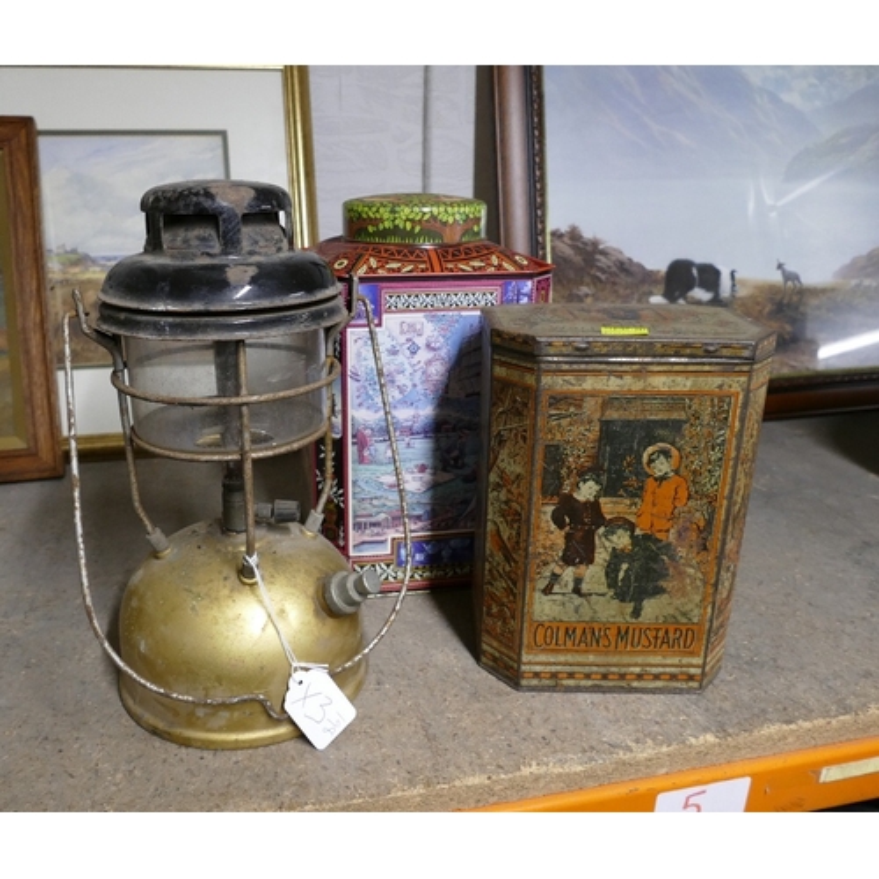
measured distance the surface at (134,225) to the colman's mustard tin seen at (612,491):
53.5 centimetres.
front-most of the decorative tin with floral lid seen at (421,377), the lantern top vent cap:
The lantern top vent cap.
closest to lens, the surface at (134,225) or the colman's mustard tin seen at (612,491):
The colman's mustard tin seen at (612,491).
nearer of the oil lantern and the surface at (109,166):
The oil lantern.
